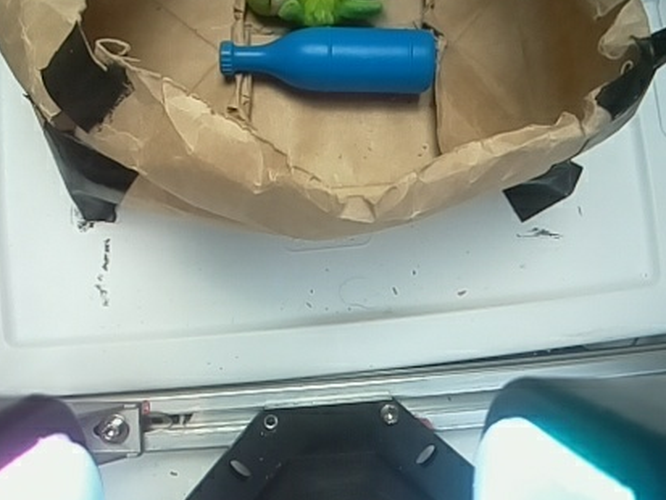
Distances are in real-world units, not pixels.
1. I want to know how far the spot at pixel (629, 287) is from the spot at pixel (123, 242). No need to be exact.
27 centimetres
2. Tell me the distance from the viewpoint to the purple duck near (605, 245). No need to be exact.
I don't see a purple duck.
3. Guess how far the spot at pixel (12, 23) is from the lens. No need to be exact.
17 centimetres
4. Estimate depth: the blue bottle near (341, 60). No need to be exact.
26 centimetres
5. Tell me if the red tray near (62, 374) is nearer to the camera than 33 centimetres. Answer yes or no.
I don't see the red tray anywhere in the frame.
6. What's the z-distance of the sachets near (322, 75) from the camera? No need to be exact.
I can't tell, because I don't see any sachets.
